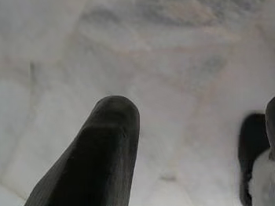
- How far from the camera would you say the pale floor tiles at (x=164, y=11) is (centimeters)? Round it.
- About 65 centimeters from the camera.
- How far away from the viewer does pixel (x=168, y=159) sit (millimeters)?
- 663 millimeters, roughly.
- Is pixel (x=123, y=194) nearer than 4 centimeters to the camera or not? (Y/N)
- N
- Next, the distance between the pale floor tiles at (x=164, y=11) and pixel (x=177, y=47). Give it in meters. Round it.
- I'd say 0.08 meters.
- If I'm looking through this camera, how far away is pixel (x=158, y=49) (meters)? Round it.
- 0.66 meters or so.
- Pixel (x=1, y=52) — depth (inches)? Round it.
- About 30 inches.
